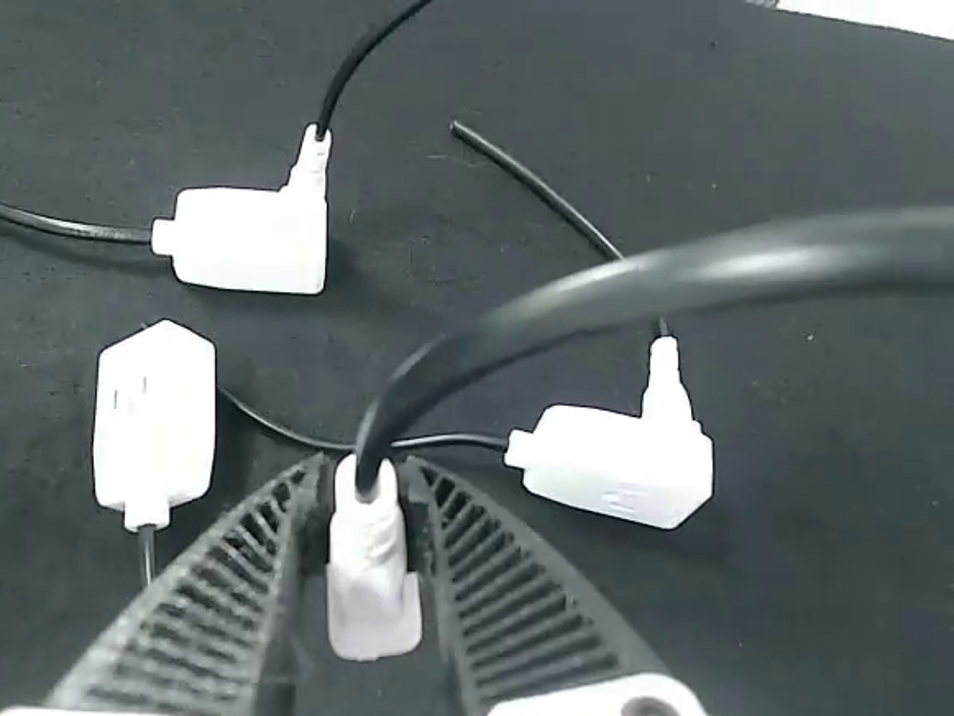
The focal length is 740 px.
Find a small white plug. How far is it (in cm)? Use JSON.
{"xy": [370, 575], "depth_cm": 11.9}
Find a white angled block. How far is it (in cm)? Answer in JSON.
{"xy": [618, 465], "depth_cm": 20.5}
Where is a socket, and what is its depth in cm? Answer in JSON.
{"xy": [153, 411], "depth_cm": 20.3}
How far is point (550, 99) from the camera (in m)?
0.311
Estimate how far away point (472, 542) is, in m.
0.108
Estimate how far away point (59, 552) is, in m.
0.207
